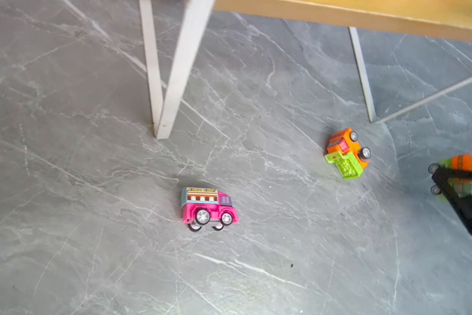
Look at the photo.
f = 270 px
[request] Tell me how long the orange-green car at pixel (349, 155) is, end to end. Report lengths in meters. Number only.
[reply] 0.050
[request] Which is nearest the camera out of the orange-green car at pixel (349, 155) and the pink car at pixel (205, 204)?
[reply] pink car
